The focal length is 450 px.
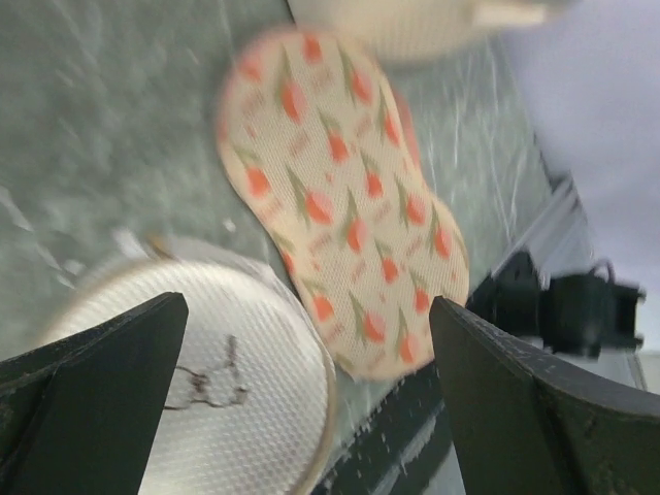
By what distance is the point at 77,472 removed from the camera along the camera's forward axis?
0.278 ft

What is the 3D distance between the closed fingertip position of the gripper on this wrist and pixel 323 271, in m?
0.215

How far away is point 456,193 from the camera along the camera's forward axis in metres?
0.528

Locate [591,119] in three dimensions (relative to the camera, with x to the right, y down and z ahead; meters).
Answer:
(0.374, -0.184, 0.638)

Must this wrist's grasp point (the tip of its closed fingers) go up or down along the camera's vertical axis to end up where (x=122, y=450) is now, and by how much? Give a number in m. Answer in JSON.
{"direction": "down", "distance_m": 0.029}

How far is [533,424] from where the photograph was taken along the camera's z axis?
2.95 inches

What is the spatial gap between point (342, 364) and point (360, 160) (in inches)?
6.80

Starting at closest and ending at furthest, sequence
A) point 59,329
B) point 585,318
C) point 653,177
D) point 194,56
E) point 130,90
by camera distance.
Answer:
1. point 59,329
2. point 130,90
3. point 194,56
4. point 585,318
5. point 653,177

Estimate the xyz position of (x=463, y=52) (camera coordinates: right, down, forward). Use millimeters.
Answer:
(166, -243, 554)

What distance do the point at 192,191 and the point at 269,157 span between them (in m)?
0.064

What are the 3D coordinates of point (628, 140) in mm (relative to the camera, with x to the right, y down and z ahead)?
(417, -149, 621)

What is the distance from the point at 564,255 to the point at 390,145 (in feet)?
1.420

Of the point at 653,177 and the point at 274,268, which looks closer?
the point at 274,268

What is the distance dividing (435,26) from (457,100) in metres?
0.195

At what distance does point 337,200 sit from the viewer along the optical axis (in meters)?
0.358

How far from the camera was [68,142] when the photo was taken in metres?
0.283

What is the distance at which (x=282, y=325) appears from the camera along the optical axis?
0.266 meters

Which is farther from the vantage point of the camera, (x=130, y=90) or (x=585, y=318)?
(x=585, y=318)

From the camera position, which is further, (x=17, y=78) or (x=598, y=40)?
(x=598, y=40)

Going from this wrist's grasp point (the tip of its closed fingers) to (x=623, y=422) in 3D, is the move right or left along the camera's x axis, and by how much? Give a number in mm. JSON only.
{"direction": "right", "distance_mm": 43}

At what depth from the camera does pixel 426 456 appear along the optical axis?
0.462 m

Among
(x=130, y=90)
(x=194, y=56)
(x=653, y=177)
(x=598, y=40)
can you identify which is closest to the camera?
(x=130, y=90)

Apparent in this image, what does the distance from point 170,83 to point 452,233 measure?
0.280 meters

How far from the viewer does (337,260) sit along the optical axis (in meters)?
0.369

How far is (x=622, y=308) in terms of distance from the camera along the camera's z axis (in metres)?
0.439

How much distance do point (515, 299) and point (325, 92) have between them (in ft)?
1.077

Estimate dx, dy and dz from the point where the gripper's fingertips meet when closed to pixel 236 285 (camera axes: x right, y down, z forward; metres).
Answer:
(-0.047, 0.004, 0.110)
